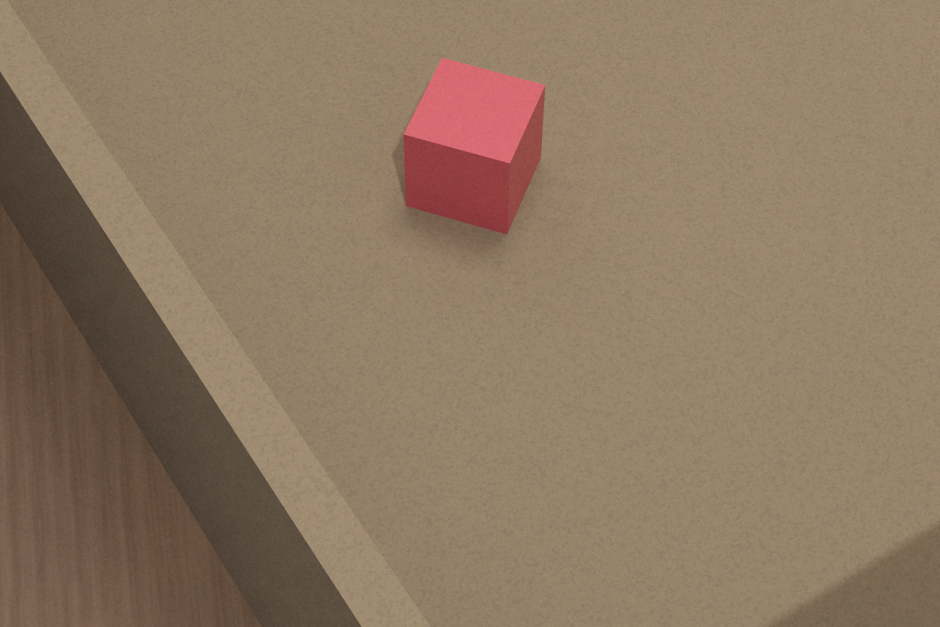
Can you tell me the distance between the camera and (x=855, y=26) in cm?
44.0

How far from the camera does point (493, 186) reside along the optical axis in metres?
0.390

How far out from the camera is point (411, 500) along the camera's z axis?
1.186 ft

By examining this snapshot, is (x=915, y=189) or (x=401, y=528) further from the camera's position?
(x=915, y=189)

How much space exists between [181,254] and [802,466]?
0.140 metres

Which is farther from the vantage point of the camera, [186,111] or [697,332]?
[186,111]

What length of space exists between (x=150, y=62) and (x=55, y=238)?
0.273 feet

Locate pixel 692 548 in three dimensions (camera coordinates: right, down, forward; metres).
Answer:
(0.043, 0.046, 0.356)

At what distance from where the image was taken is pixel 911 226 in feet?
1.325

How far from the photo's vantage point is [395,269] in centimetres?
39.5

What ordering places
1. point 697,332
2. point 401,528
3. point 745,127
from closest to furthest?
point 401,528 → point 697,332 → point 745,127

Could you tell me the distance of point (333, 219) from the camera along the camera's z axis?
40.4 cm

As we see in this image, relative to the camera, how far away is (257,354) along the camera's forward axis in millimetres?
382

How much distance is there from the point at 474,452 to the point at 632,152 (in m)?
0.088

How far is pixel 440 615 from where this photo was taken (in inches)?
13.64

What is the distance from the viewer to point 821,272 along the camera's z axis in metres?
0.396

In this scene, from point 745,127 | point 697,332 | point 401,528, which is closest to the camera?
point 401,528

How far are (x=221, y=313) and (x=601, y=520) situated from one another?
0.093m

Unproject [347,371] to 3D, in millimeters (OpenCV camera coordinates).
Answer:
(-25, 12, 380)

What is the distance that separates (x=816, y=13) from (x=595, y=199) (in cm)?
8.2

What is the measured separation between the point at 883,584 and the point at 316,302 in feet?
0.429

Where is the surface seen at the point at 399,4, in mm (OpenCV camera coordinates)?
(-17, -75, 444)
